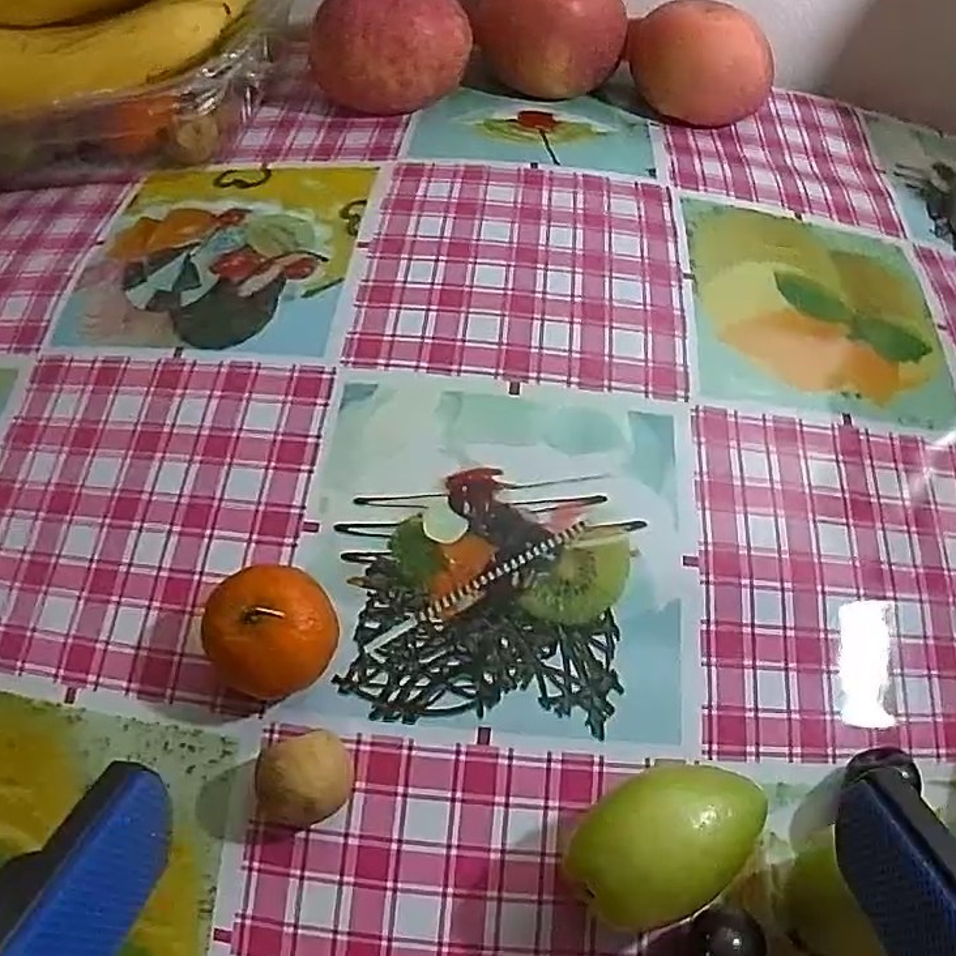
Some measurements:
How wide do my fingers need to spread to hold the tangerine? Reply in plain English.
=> Around 36 mm across.
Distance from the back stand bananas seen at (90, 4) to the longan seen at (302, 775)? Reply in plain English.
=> approx 363 mm
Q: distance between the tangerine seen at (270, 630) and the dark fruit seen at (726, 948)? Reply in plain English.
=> Best guess: 139 mm.
